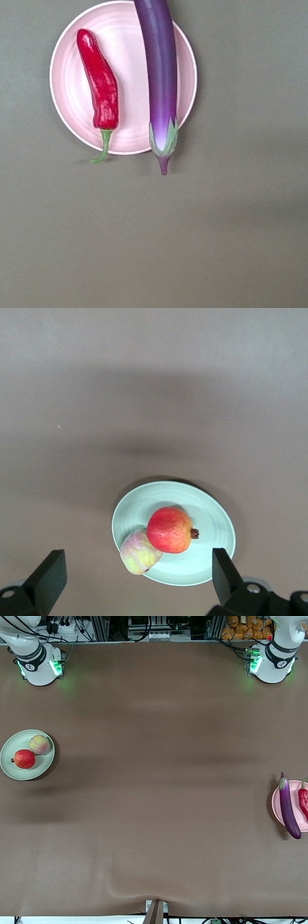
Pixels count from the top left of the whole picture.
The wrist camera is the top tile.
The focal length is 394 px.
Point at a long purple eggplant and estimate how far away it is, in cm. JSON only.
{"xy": [157, 48], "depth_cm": 47.0}
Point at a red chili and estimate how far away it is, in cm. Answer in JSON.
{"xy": [98, 82], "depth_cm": 50.9}
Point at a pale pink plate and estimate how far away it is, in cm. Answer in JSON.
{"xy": [68, 93], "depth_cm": 54.0}
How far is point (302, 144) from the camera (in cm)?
55.7
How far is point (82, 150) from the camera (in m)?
0.57
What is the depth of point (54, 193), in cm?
58.8
